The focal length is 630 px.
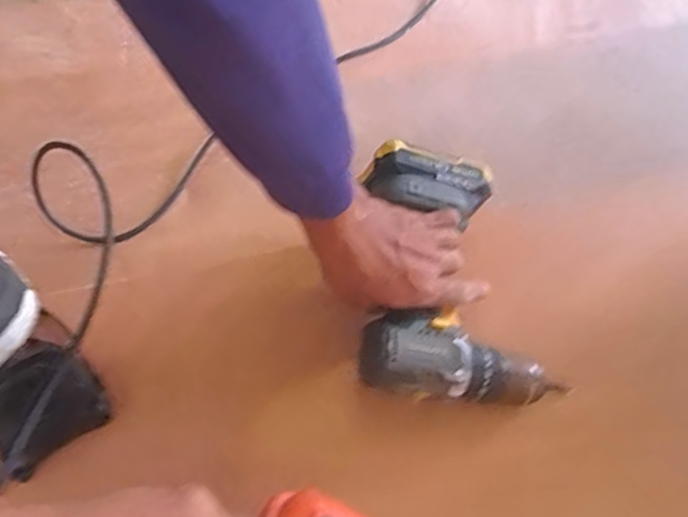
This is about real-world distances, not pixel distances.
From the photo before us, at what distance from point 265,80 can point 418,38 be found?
22.94 inches

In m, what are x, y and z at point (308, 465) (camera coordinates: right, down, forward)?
(-0.029, 0.169, 0.517)

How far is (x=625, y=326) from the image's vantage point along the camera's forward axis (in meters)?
0.589

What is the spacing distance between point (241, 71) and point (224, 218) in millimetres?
400

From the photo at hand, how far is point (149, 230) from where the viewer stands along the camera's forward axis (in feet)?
2.148

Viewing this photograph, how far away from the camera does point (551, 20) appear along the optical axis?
0.858 metres

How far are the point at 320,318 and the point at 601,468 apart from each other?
27.1 cm

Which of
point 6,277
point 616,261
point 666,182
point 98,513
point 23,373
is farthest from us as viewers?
point 666,182

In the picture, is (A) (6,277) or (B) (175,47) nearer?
(B) (175,47)

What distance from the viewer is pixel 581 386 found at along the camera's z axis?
55.2 cm

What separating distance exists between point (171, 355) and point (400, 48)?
19.14 inches

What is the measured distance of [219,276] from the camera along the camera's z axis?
620 mm

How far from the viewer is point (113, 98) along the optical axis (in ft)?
2.561

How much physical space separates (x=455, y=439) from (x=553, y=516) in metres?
0.098

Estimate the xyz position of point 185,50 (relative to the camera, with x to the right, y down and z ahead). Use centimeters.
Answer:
(-7.2, -9.5, 28.8)

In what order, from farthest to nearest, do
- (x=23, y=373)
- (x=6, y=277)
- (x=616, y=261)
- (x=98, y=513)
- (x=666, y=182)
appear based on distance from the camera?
(x=666, y=182) → (x=616, y=261) → (x=6, y=277) → (x=23, y=373) → (x=98, y=513)

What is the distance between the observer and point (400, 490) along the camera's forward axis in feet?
1.679

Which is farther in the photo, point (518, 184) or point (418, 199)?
point (518, 184)

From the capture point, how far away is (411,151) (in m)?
0.562

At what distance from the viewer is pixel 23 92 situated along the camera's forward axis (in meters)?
0.754

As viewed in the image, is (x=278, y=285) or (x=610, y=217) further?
(x=610, y=217)

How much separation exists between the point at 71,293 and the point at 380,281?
1.008 ft

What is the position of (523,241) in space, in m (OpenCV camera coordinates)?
(0.183, -0.017, 0.644)
